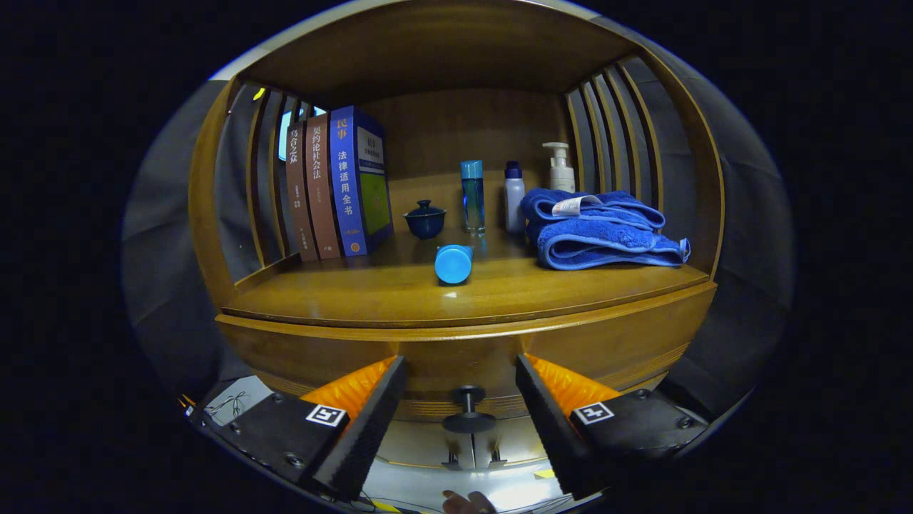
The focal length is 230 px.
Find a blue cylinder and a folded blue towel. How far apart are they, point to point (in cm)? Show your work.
Blue cylinder: pixel (454, 263), depth ≈ 19.3 cm
Folded blue towel: pixel (599, 228), depth ≈ 18.7 cm
Offset in the image plane ≈ 13.8 cm
Depth offset = 19.3 − 18.7 = 0.6 cm
Total distance = √(offset in the image plane² + depth offset²) = √(13.8² + 0.6²) = 13.8 cm
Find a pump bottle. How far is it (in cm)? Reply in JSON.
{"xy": [560, 168], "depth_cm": 35.5}
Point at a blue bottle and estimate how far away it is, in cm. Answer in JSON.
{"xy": [471, 196], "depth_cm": 36.7}
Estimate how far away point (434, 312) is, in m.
0.154
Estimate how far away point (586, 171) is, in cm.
40.5
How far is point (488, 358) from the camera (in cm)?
13.2
